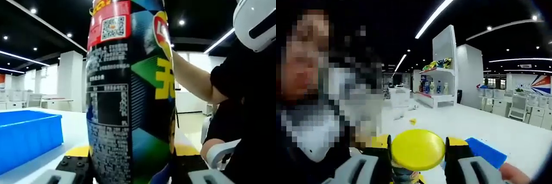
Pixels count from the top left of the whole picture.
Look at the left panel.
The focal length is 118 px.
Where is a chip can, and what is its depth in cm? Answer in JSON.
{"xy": [129, 99], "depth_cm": 5.6}
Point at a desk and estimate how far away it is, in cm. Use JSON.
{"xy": [75, 127], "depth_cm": 39.2}
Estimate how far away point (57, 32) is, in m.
2.58
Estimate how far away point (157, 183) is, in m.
0.06
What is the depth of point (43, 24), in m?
2.18
